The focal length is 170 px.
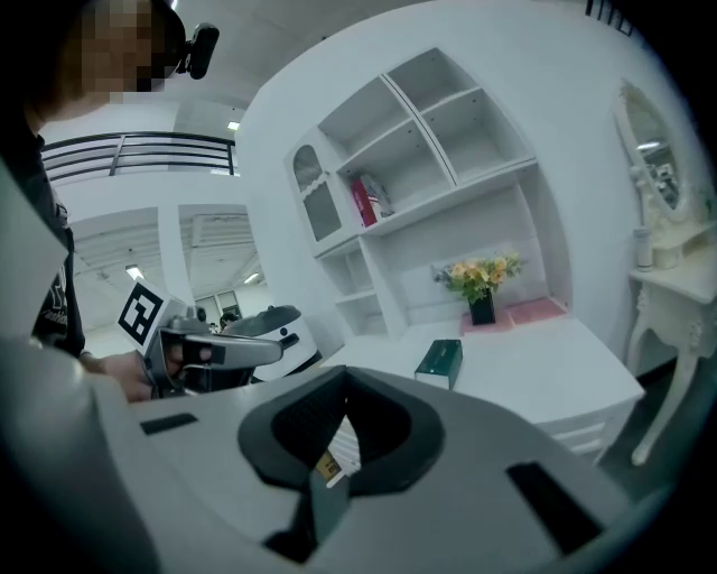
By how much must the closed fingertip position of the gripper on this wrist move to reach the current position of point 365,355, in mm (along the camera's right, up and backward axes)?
(72, -255, -600)

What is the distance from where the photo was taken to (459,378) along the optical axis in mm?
373

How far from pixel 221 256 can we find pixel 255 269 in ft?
4.187

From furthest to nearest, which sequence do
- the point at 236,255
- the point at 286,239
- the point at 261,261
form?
1. the point at 236,255
2. the point at 261,261
3. the point at 286,239

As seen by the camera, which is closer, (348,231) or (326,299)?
(348,231)

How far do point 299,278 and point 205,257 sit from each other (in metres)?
2.943

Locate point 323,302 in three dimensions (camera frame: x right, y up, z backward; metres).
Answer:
(-0.210, -0.127, -1.271)

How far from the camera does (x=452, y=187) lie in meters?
0.458

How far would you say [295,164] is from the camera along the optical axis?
80.1cm

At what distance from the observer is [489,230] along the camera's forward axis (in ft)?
1.963

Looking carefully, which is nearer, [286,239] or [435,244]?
[435,244]

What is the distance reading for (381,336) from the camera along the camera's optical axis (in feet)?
2.809

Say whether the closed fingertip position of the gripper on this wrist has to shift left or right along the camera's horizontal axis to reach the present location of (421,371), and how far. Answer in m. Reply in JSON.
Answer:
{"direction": "right", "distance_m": 0.182}

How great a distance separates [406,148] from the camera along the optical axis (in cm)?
62.3

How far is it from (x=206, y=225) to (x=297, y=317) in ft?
6.976

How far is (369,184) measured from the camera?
690mm

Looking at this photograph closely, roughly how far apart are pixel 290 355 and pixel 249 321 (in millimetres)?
347

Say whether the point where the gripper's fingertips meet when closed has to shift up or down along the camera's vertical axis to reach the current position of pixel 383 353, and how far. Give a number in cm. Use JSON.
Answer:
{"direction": "down", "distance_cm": 23.4}

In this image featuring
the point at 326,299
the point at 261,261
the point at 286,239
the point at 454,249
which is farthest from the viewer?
the point at 261,261

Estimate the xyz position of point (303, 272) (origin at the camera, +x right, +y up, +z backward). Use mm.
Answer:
(-385, 101, -1336)

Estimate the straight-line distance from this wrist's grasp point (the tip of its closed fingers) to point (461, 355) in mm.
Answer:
476

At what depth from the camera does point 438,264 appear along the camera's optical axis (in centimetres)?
76.4

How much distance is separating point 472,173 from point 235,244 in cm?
367.2

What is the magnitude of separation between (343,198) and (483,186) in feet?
1.799

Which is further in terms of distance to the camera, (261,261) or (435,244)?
(261,261)

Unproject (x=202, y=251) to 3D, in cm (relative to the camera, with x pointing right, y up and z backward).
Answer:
(-271.1, 61.8, -248.1)

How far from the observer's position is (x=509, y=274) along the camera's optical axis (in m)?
0.390
